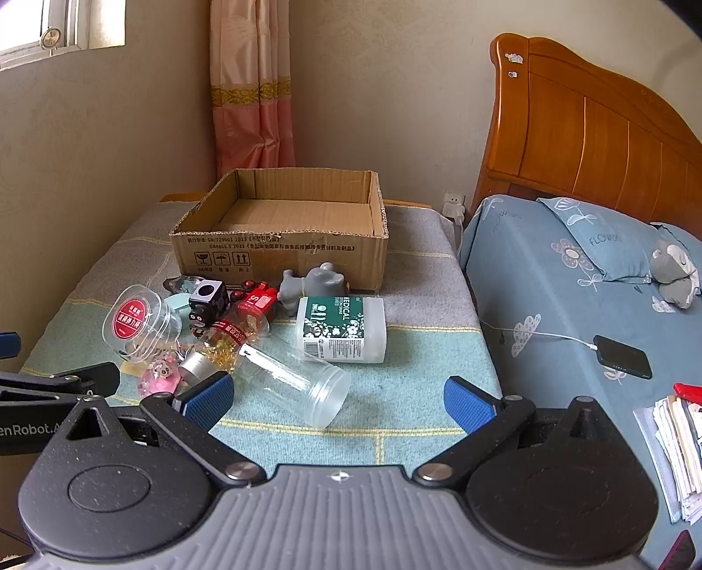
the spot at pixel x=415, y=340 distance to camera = 33.7 cm.
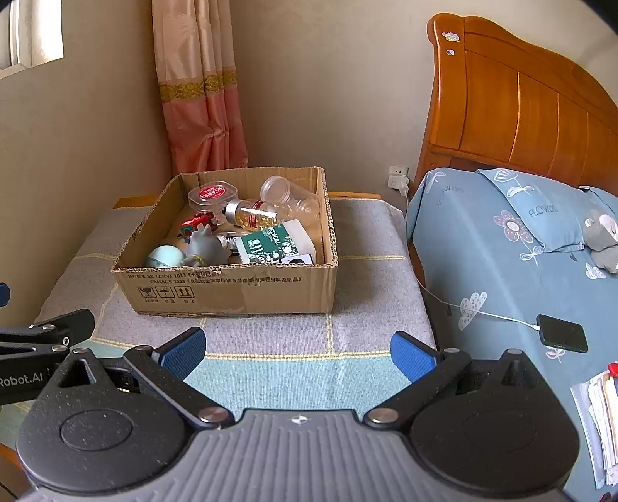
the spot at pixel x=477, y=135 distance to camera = 80.4 cm.
